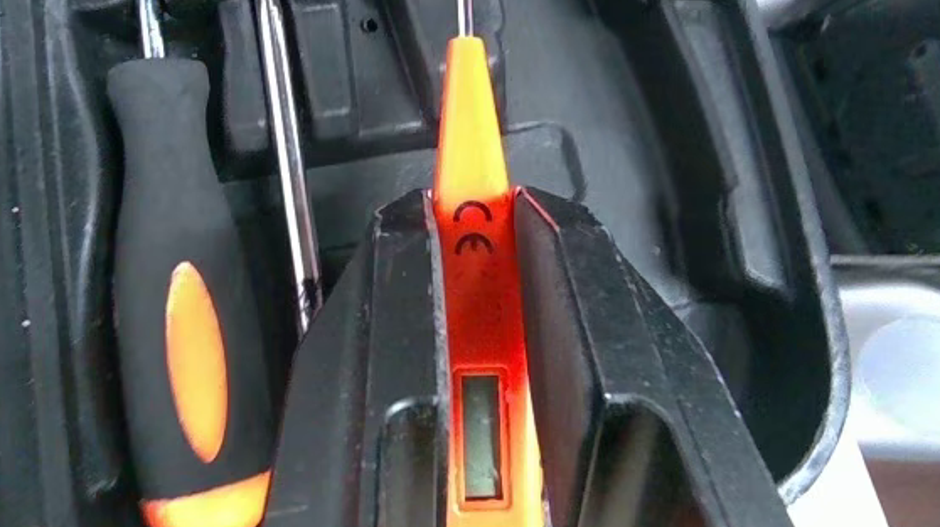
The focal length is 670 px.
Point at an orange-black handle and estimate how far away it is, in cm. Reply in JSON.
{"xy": [176, 329], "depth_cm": 10.6}
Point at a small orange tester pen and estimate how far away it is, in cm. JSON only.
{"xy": [470, 177], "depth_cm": 9.8}
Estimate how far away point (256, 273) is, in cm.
12.7
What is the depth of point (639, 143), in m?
0.15
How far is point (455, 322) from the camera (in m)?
0.10
